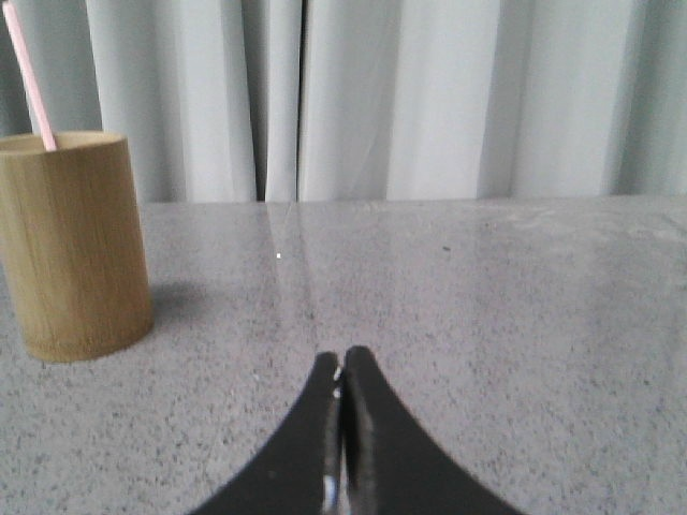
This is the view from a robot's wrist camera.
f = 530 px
The z-distance from the camera to the holder seen at <71, 245> is 11.9 in.
Judging by eye, the spot at pixel <565, 333> is 13.9 in from the camera.
Of the two, the spot at pixel <312, 283> and the spot at pixel <223, 129>, the one nearest the camera is the spot at pixel <312, 283>.
Looking through the camera, the spot at pixel <177, 206> is about 26.5 in away.
